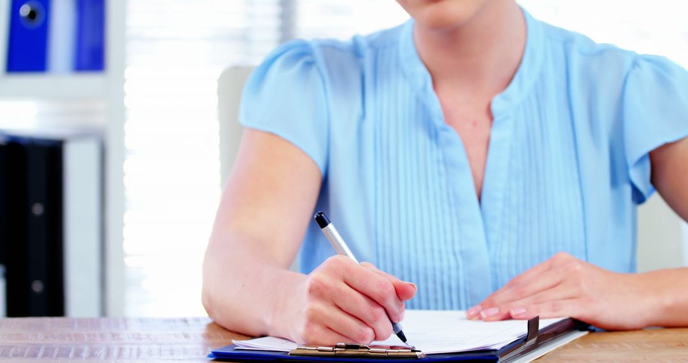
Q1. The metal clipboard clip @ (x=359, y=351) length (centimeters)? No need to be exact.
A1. around 11 centimeters

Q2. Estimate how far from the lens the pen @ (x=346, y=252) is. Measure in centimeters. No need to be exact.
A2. around 111 centimeters

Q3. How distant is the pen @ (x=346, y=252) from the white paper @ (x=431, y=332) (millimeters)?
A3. around 108 millimeters

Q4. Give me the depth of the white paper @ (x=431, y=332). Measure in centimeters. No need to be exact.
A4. around 111 centimeters

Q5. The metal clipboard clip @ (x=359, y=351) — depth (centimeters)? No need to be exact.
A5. around 102 centimeters

